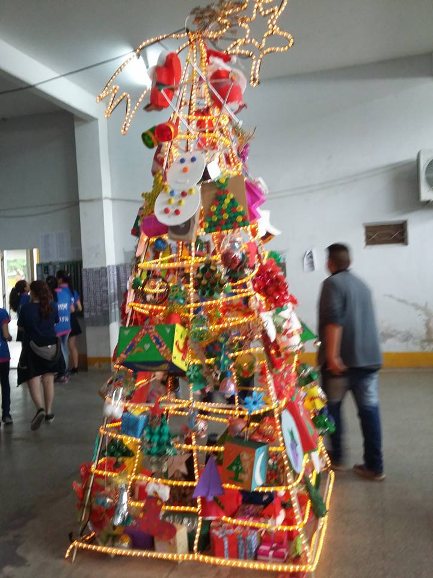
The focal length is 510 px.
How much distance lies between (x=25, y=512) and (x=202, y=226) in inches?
79.4

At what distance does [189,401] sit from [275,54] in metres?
4.66

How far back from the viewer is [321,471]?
3164 mm

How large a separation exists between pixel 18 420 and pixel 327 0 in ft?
16.0

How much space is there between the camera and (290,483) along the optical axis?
7.41 feet

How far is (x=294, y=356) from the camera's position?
275cm

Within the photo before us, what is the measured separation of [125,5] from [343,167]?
10.3 feet

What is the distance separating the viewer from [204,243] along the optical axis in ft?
9.29

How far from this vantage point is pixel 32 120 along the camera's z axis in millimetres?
7359

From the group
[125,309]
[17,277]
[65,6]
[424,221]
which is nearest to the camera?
[125,309]

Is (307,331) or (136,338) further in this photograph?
(307,331)

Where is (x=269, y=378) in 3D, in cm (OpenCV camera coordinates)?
(25, 43, 241)

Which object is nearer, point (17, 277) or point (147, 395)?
point (147, 395)

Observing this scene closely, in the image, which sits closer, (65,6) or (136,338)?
(136,338)

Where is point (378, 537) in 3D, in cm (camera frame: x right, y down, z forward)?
(81, 123, 251)

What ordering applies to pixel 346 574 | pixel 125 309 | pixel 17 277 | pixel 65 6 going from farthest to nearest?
pixel 17 277
pixel 65 6
pixel 125 309
pixel 346 574

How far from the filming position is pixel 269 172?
6.48m

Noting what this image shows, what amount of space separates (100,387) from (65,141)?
3567mm

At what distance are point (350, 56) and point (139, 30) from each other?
251 cm

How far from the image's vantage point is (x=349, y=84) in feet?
20.2

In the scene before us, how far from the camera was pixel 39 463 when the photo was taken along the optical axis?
3.77m

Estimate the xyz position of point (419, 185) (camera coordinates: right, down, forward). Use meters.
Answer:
(2.35, -1.20, 5.86)

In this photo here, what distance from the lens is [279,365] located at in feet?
7.97
